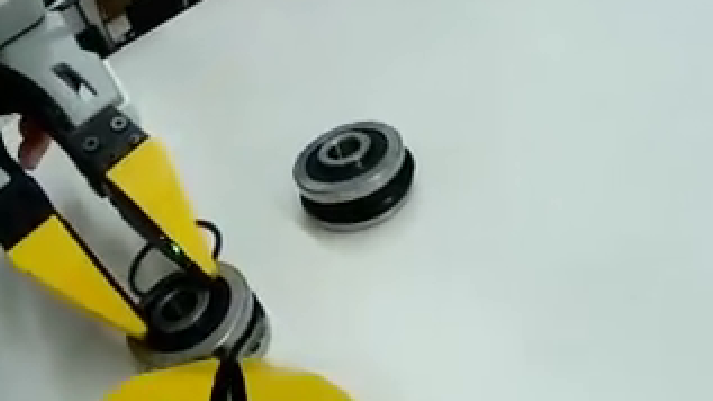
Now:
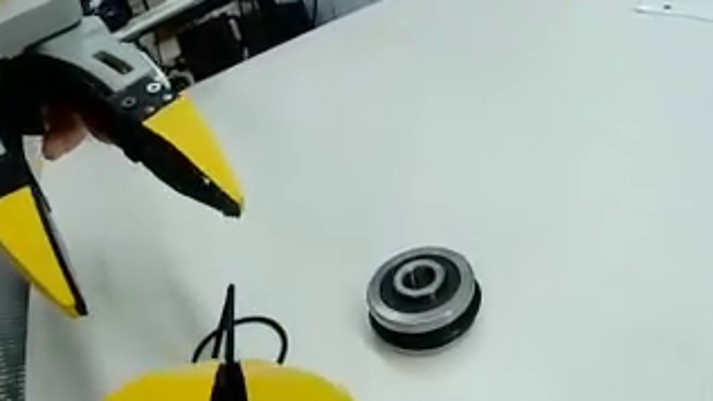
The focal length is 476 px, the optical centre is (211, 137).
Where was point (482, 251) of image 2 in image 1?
[419, 136]
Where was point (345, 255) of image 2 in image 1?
[281, 159]
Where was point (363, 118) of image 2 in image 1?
[298, 41]
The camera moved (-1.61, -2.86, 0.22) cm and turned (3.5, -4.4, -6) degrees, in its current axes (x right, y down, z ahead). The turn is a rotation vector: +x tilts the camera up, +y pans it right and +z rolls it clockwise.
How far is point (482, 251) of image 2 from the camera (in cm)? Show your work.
Same point in image 1: (419, 136)
Lens distortion: too large to triangulate
Estimated depth ≈ 18.0 cm
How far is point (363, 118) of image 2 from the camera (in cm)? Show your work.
Same point in image 1: (298, 41)
Lens distortion: small
With the camera's turn undone = (298, 41) rotated by (-3.5, 4.4, 6) degrees = (343, 81)
Parallax in y = 81 - 118 = -37 px
Pixels from centre = 81 - 137 = -56 px
Depth = (focal length × move down - pixels from centre × move ahead) / parallax = (476 × (-2.86) - (-56) × 0.22) / (-37) = (-1361.36 - (-12.32)) / (-37) = -1349.04 / (-37) = 36.5 cm
